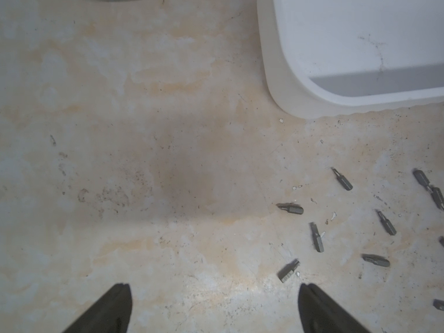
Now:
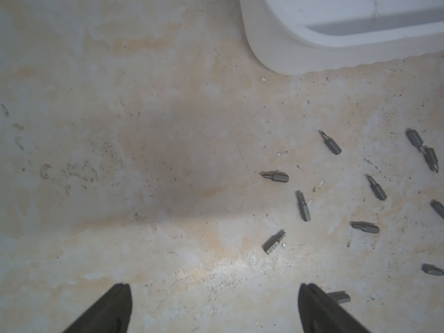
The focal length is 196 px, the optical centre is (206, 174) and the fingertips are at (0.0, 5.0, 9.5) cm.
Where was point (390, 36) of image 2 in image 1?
[396, 98]
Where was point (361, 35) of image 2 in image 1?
[371, 97]
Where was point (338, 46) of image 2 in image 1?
[348, 105]
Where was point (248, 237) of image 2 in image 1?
[264, 264]
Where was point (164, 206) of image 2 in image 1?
[187, 231]
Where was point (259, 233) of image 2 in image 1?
[274, 261]
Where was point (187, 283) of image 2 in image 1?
[204, 307]
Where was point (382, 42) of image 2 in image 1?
[389, 103]
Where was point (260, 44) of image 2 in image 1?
[278, 91]
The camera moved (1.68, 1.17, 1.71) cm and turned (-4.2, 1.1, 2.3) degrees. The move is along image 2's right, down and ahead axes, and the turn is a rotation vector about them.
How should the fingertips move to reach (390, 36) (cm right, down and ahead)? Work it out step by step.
Match in image 1: (396, 98)
Lens distortion: small, but non-square pixels can throw off triangulation
Depth by eye ≈ 11.1 cm
Right of the camera ≈ 10.4 cm
Down from the camera ≈ -7.4 cm
Offset = (right, down, depth) - fingertips = (10.4, -7.4, 11.1) - (0.0, 5.0, 9.5) = (10.4, -12.4, 1.6) cm
Between the fingers? no
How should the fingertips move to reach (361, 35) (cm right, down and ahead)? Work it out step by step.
Match in image 1: (371, 97)
Lens distortion: small, but non-square pixels can throw off triangulation
Depth by eye ≈ 11.1 cm
Right of the camera ≈ 8.8 cm
Down from the camera ≈ -7.4 cm
Offset = (right, down, depth) - fingertips = (8.8, -7.4, 11.1) - (0.0, 5.0, 9.5) = (8.8, -12.4, 1.6) cm
Between the fingers? no
